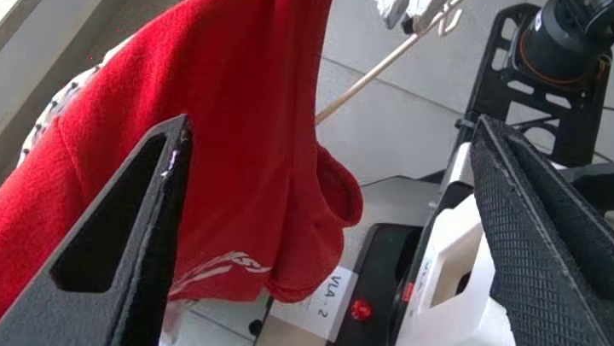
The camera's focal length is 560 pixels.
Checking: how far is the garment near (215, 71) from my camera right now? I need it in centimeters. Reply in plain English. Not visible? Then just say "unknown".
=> 17.6 cm from the camera.
